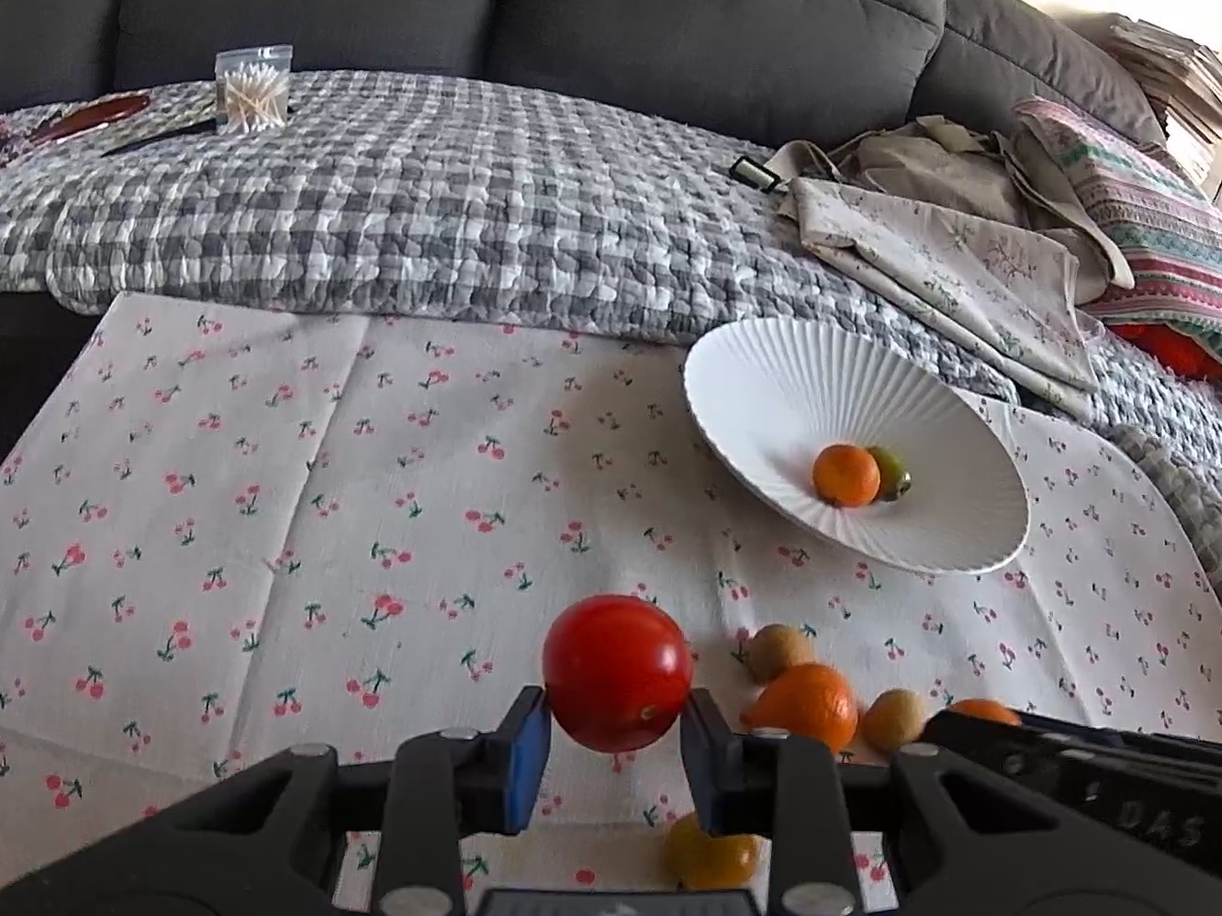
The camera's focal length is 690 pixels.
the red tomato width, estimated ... 1.2 inches.
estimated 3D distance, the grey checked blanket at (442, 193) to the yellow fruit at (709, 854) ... 16.4 inches.
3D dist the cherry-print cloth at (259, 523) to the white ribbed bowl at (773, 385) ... 11.8 inches.
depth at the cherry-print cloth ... 10.9 inches.
